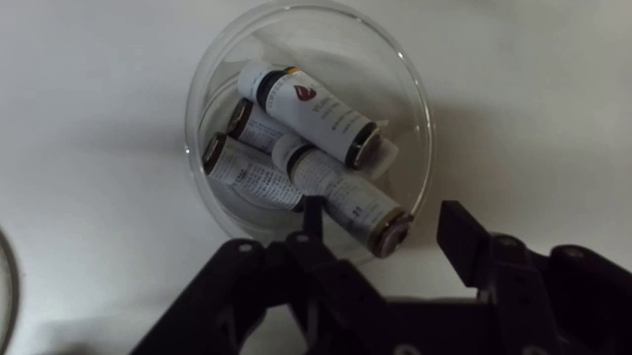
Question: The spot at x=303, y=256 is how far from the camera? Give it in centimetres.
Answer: The camera is 11.3 cm from the spot at x=303, y=256.

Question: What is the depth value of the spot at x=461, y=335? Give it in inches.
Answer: Somewhere near 3.3 in.

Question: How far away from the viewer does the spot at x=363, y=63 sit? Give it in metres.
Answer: Maybe 0.268 m.

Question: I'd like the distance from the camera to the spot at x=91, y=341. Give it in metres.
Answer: Roughly 0.174 m from the viewpoint.

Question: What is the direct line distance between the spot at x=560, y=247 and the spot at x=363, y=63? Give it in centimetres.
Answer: approx 19.0 cm

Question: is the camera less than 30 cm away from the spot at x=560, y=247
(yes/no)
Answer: Yes.

